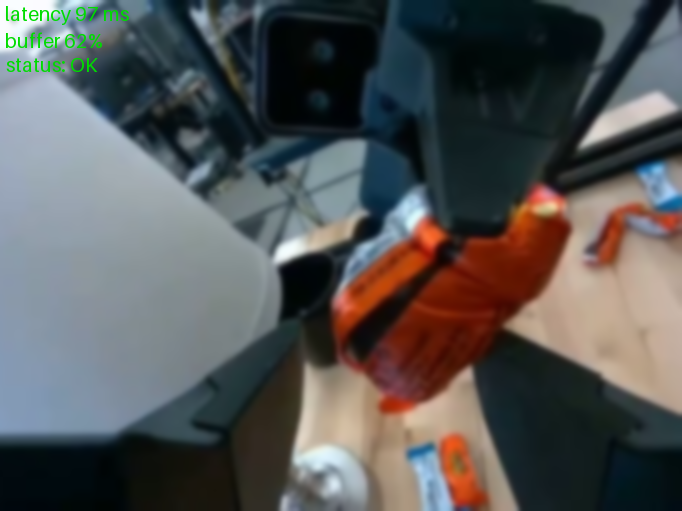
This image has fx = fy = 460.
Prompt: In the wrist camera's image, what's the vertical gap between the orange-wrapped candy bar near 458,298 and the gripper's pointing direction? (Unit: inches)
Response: up by 0.7 inches

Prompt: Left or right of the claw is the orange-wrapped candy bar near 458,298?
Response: right

